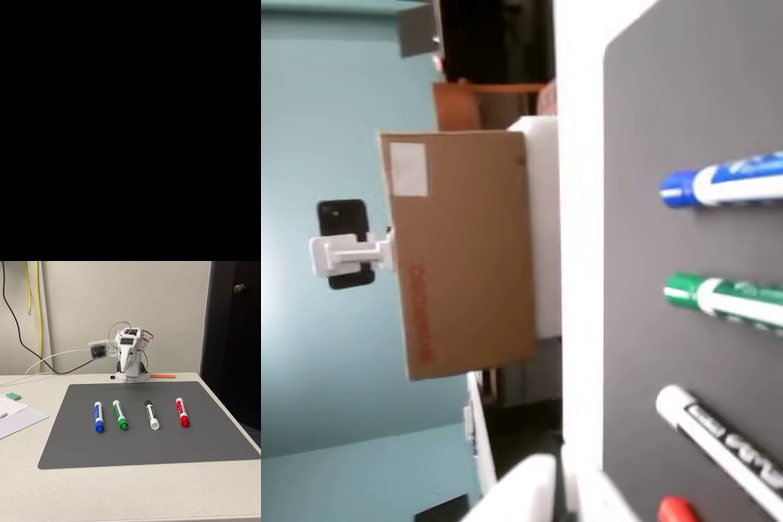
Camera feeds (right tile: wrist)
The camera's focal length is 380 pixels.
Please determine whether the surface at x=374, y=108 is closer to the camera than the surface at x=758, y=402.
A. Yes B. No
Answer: B. No
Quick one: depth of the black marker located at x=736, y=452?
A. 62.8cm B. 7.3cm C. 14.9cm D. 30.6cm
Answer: C. 14.9cm
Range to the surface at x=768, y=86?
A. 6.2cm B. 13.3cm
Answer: B. 13.3cm
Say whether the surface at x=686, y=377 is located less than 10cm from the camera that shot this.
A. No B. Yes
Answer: A. No
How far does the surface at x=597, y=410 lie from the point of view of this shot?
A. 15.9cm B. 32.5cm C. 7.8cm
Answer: B. 32.5cm
